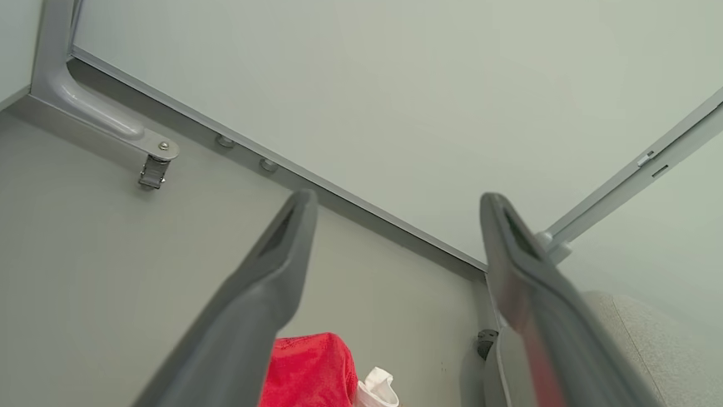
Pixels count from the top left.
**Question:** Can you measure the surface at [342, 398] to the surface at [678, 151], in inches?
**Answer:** 29.9 in

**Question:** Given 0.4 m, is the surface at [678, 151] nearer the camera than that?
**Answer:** No

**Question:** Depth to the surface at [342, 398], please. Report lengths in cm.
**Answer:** 42.8 cm

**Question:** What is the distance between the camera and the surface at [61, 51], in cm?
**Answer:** 57.3 cm

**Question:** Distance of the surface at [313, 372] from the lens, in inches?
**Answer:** 17.4 in

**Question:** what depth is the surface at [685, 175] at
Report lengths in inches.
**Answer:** 29.3 in

